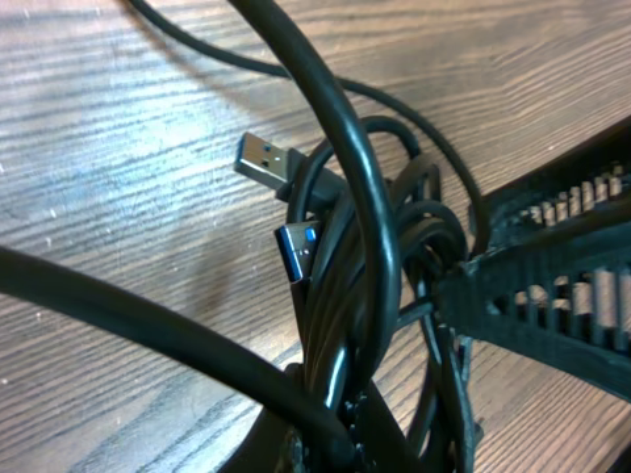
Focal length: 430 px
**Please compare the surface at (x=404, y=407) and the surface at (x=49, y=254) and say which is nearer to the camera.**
The surface at (x=49, y=254).

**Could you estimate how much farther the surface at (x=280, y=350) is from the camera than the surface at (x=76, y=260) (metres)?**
0.031 meters.

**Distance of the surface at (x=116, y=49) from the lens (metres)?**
0.175 meters.

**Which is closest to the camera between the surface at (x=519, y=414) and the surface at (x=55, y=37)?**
The surface at (x=55, y=37).

